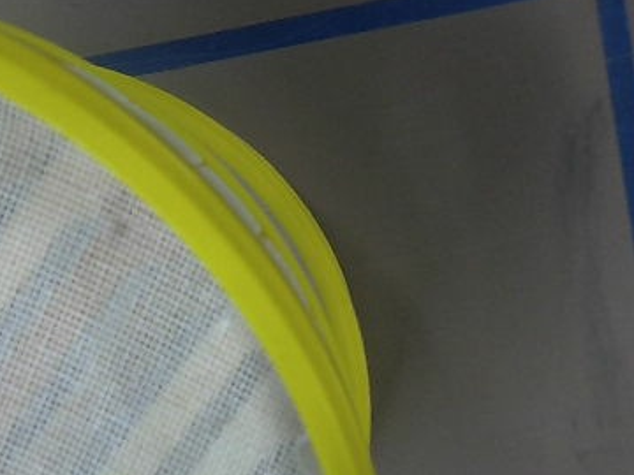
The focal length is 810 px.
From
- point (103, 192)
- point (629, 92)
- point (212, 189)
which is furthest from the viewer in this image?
point (629, 92)

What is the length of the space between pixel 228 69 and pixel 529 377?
14.6 cm

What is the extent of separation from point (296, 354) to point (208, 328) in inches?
1.50

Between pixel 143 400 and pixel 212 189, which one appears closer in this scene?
pixel 212 189

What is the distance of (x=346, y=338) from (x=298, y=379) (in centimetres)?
14.3

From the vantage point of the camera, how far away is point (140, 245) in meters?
0.156

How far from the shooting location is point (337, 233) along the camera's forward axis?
0.278 meters

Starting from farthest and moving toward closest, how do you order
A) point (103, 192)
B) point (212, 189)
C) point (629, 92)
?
point (629, 92), point (103, 192), point (212, 189)

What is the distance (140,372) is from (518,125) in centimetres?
16.4

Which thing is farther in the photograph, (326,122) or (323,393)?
(326,122)

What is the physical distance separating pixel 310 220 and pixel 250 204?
0.143 metres

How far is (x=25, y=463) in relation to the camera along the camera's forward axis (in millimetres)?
167

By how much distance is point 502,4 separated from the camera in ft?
0.896

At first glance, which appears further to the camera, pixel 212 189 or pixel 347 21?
pixel 347 21

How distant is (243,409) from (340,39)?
155 millimetres

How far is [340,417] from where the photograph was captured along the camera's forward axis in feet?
0.412

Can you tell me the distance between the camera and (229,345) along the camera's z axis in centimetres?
15.7

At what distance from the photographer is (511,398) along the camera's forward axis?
277 millimetres

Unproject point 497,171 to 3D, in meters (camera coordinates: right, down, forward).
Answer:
(0.061, -0.022, 0.275)

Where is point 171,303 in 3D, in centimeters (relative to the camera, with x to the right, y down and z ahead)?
(-2.8, 1.3, 15.8)

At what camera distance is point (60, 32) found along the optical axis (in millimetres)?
279

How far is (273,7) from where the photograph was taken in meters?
0.276

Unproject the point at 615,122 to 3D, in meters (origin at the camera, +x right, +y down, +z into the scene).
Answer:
(0.099, -0.038, 0.273)
